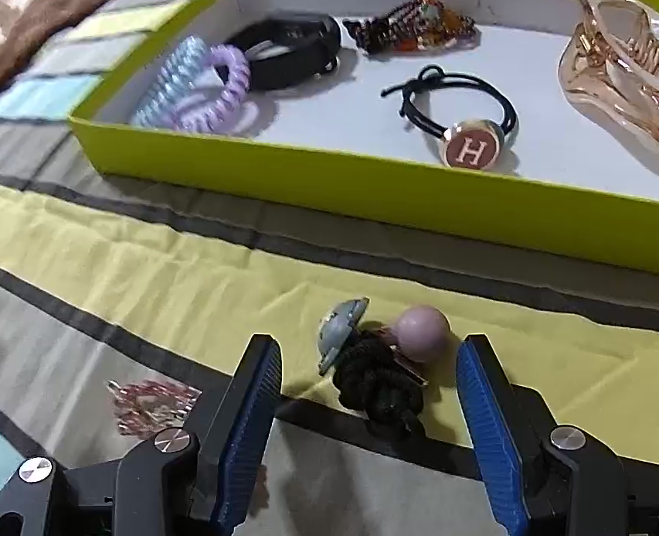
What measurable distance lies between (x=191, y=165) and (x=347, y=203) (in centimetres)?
6.1

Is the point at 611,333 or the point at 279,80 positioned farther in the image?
the point at 279,80

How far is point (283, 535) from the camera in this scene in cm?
10.7

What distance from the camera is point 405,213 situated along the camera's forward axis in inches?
5.66

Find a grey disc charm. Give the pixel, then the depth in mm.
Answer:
[340,329], 117 mm

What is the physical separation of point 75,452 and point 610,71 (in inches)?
8.96

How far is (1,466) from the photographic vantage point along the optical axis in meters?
0.128

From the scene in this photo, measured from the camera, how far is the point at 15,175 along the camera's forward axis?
22.7cm

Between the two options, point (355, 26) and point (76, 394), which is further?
point (355, 26)

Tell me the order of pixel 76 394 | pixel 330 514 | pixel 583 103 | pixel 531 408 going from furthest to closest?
pixel 583 103, pixel 76 394, pixel 330 514, pixel 531 408

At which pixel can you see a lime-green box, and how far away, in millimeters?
(431,206), 137 millimeters

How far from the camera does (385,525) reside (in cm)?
10.4

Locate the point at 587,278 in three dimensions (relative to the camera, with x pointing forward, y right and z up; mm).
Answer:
(128, 77, -4)

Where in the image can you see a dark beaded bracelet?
(416, 28)

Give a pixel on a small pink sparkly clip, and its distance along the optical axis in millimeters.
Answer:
[153,403], 133 millimeters

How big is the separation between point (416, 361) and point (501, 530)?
1.97 inches

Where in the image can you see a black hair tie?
(377, 391)

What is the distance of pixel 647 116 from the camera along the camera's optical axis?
135 mm

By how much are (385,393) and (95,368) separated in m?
0.099

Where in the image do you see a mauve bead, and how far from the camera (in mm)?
(425, 329), 117 mm

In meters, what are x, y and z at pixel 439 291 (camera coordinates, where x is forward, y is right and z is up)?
(0.137, 0.032, -0.007)

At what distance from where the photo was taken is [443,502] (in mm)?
105

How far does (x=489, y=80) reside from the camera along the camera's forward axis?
18.7cm
